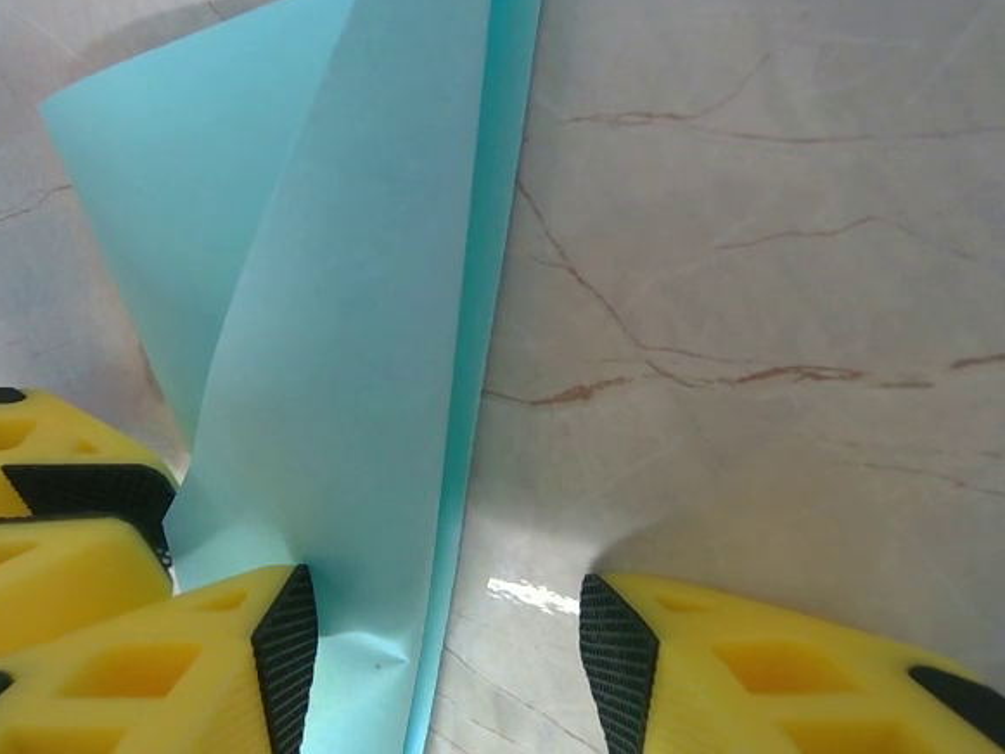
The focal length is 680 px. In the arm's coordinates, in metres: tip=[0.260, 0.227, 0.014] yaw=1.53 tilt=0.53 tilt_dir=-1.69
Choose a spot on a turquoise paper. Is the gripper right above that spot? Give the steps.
Turquoise paper: pixel (291, 173)
Where the gripper would land: (481, 562)
Error right in the image: about -0.023 m
Error up in the image: about 0.055 m
Image right, in the arm's axes = (cos(yaw), sin(yaw)) = (cos(1.53), sin(1.53)) = (0.041, 0.999)
Image up, in the arm's axes = (-sin(yaw), cos(yaw)) = (-0.999, 0.041)
Move = error right * image right + error up * image up = -0.023 * (0.041, 0.999) + 0.055 * (-0.999, 0.041) = (-0.056, -0.021) m
Goal = tip + move = (0.260, 0.227) + (-0.056, -0.021) = (0.204, 0.206) m
Distance to move = sqrt((-0.056)^2 + (-0.021)^2) = 0.060 m
Lined up (within 0.02 m)? 0.060 >= 0.02, so no
